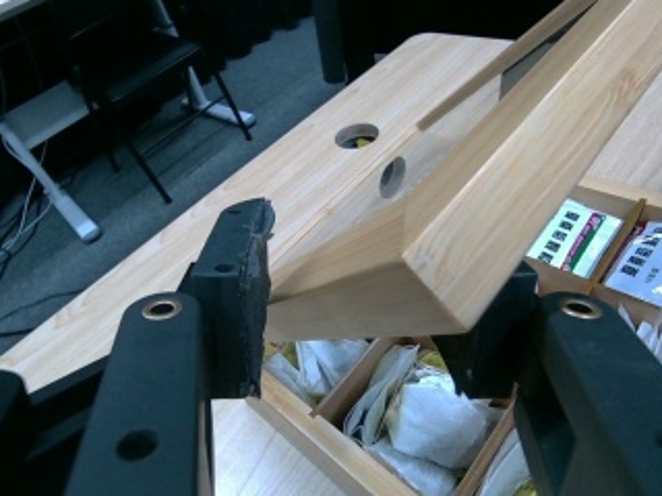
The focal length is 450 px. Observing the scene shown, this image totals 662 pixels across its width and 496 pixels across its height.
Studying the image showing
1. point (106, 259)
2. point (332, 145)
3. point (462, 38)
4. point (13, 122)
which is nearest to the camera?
point (332, 145)

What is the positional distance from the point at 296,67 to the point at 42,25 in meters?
1.132

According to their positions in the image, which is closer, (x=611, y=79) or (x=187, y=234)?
(x=611, y=79)

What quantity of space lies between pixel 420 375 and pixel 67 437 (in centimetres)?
18.1

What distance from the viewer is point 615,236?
25.5 centimetres

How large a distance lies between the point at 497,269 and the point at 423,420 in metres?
0.161

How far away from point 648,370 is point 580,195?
250 mm

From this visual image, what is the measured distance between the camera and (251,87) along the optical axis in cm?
224.5

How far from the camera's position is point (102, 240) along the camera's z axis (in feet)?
5.218

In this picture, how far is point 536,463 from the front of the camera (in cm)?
7.6

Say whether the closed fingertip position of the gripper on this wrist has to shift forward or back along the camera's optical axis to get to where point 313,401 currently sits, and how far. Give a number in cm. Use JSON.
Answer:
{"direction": "forward", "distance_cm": 12.8}

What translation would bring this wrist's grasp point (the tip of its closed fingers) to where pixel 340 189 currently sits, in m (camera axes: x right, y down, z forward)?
(0.003, -0.060, 0.334)

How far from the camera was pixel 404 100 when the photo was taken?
0.540 meters

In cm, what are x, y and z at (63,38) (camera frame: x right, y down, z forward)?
(-83.0, -65.0, 134.6)

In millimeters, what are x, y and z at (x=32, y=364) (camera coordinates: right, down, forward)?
(-254, 99, 368)

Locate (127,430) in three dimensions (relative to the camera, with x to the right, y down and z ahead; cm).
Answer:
(-2.4, 2.2, 5.2)

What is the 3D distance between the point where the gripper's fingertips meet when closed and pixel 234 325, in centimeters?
3.9

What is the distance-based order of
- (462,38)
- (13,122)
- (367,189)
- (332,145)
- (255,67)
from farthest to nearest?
1. (255,67)
2. (13,122)
3. (462,38)
4. (332,145)
5. (367,189)

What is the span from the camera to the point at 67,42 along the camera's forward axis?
1.352 m

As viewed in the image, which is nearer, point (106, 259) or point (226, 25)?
point (106, 259)

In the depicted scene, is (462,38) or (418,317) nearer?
(418,317)

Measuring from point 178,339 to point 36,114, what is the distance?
1.999 meters

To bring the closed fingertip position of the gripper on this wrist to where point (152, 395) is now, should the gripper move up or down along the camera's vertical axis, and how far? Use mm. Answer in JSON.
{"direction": "down", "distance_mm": 17}

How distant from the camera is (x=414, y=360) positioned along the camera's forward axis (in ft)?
0.755

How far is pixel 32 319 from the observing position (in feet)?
4.530

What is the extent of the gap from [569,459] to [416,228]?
4.4 centimetres

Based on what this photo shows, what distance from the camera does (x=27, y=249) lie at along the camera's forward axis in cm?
164.8
